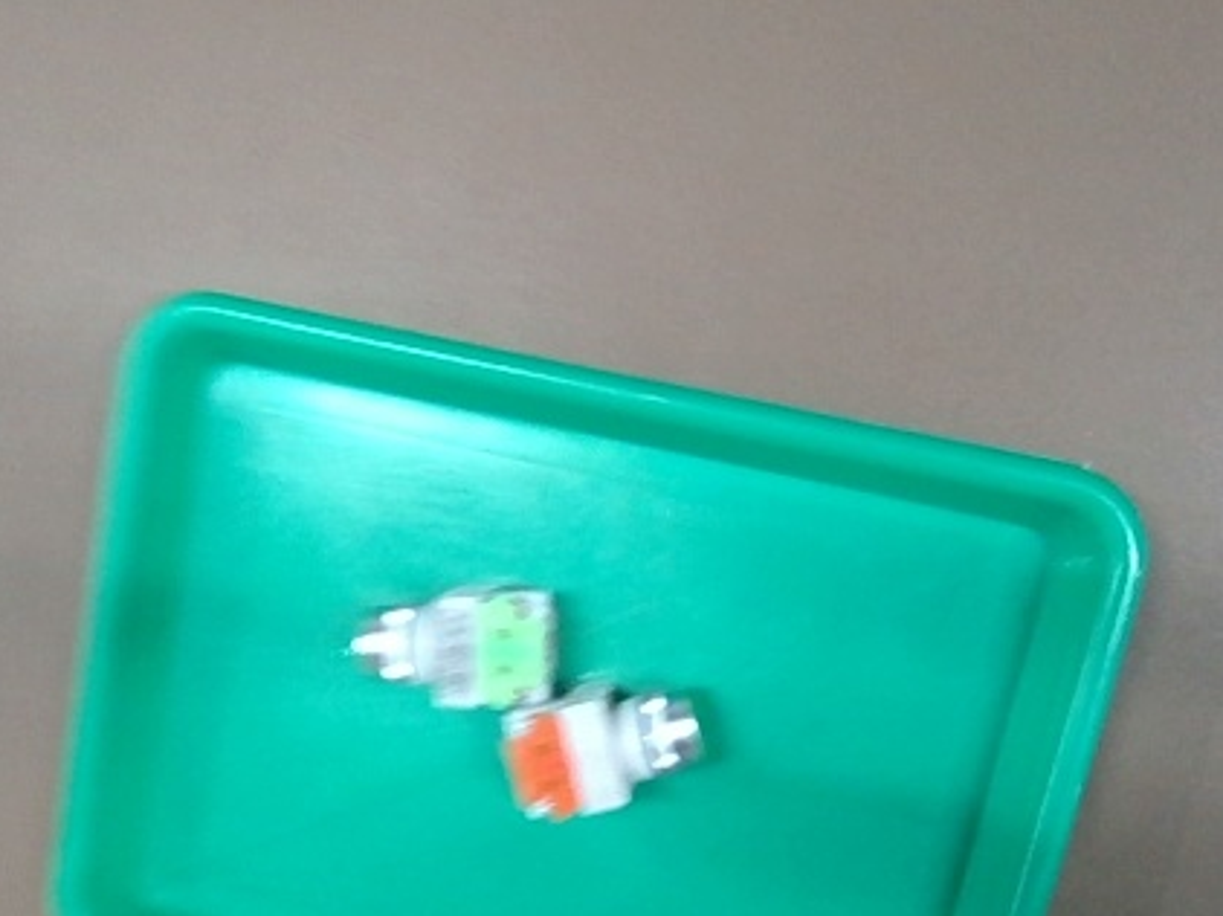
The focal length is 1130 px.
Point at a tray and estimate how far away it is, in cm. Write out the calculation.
Position in the image: (824, 523)
Edges: (82, 653), (1066, 850)
Apparent size = √((1066 − 82)² + (850 − 653)²) = 1004 px
Actual size ≈ 33.9 cm
Depth = focal length × actual size ÷ apparent size = 1130 × 33.9 ÷ 1004 = 38.2 cm
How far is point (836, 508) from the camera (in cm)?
37.0
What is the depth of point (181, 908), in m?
0.432
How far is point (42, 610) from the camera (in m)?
0.424
